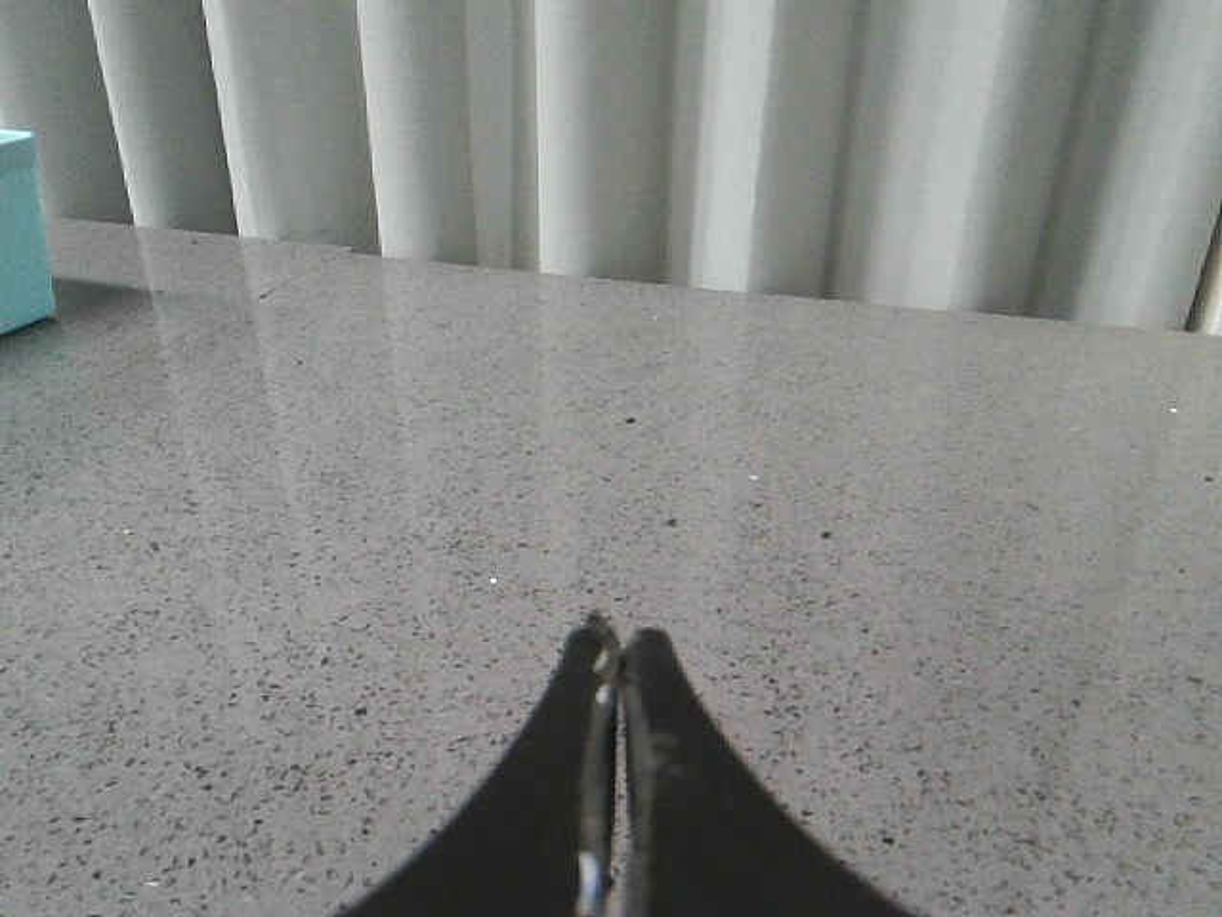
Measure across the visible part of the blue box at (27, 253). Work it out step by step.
True size ~ 10.5 cm
Edge pixels: (27, 132), (27, 323)
Apparent size = 323 - 132 = 191 px
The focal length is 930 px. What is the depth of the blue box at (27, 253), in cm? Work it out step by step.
Distance = focal length * true size / apparent size = 930 * 10.5 / 191 = 51.1 cm
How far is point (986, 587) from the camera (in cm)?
33.5
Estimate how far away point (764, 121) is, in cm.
57.4
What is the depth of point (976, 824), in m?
0.243
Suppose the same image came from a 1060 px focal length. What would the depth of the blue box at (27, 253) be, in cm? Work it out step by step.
Distance = focal length * true size / apparent size = 1060 * 10.5 / 191 = 58.3 cm
